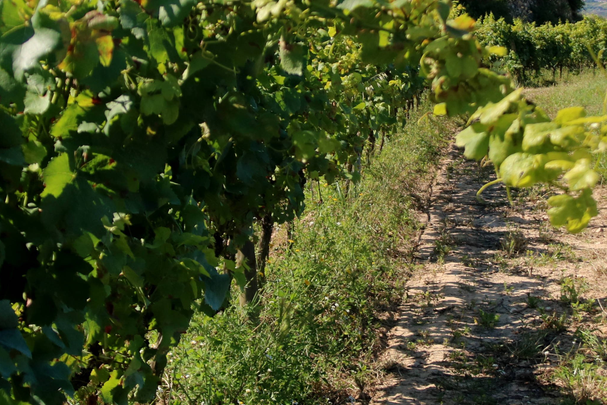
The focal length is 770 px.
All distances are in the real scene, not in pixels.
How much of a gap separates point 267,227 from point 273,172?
135 centimetres

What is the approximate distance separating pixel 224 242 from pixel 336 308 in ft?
6.11

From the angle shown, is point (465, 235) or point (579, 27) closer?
point (465, 235)

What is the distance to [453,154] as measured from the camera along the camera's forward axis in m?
13.2

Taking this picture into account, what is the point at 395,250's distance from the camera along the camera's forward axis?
6942 millimetres

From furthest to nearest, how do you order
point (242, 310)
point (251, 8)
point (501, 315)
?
point (501, 315) > point (242, 310) > point (251, 8)

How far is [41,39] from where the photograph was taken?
1177mm

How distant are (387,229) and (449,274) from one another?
0.69 meters

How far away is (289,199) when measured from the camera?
13.1 ft

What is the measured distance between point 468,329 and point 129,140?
13.8 feet

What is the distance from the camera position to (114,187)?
162cm

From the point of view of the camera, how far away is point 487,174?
1151cm

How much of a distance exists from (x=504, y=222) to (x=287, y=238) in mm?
3344

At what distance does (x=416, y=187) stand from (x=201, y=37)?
8.14 meters

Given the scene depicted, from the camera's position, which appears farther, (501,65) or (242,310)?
(501,65)

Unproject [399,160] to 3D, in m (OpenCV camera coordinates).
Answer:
(1.18, -0.52, 9.40)

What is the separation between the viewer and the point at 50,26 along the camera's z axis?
1.19 metres

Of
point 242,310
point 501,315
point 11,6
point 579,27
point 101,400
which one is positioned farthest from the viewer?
point 579,27

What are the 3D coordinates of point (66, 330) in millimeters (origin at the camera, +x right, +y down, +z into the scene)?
(-506, 273, 1647)

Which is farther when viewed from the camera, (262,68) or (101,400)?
(101,400)

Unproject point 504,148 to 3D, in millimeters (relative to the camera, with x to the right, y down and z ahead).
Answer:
(324, -87, 1234)

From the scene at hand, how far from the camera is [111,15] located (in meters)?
1.42

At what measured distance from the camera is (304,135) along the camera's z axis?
2.61 meters
